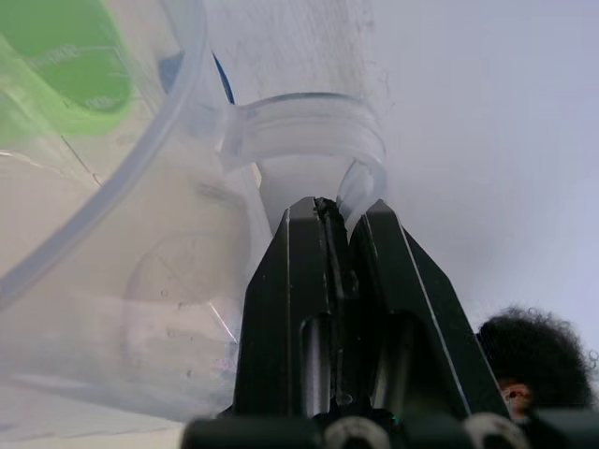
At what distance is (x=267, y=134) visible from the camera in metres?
0.068

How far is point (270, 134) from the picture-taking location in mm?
68

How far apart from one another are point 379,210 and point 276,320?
0.030 meters

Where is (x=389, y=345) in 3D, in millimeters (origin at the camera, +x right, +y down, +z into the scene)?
(15, 20, 58)

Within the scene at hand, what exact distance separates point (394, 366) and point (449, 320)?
0.012 meters

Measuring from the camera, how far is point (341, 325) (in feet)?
0.201

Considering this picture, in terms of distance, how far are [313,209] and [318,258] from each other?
13 mm

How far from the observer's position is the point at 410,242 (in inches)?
2.64

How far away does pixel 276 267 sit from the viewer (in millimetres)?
63

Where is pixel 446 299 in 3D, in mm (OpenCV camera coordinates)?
(24, 13, 59)

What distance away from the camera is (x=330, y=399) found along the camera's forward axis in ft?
0.199

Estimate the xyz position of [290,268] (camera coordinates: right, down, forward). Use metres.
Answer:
(-0.001, 0.008, 0.062)

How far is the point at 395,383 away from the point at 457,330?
0.013 metres

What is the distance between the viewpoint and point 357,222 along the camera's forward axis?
2.79 inches

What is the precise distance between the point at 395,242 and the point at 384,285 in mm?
11

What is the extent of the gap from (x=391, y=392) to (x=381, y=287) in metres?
0.018

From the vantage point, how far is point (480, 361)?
53 millimetres

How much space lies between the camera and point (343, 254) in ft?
0.221
